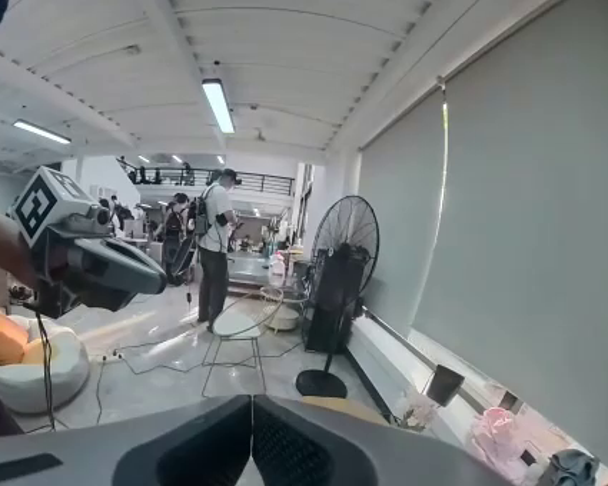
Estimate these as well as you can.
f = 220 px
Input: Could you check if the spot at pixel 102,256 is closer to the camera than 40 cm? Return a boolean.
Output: true
